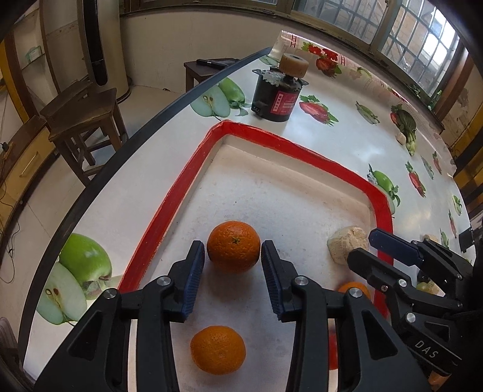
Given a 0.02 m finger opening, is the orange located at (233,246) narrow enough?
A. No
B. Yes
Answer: A
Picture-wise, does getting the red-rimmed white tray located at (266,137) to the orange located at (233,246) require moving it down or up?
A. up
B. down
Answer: B
